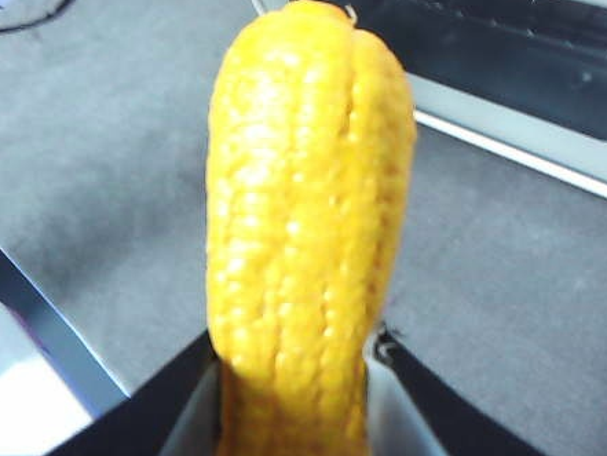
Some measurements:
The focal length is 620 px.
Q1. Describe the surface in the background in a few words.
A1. A plain grey surface

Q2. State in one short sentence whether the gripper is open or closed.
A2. The gripper looks closed around a yellow, corn-shaped object.

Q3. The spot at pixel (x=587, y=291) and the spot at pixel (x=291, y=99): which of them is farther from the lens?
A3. the spot at pixel (x=587, y=291)

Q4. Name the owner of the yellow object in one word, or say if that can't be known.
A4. Unknown

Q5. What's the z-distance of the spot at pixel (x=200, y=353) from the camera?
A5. 4.5in

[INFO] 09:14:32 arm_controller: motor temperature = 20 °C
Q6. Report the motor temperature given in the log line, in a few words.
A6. 20 °C

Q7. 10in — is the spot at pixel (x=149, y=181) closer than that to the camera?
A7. no

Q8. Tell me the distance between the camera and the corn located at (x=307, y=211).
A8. 4.2in

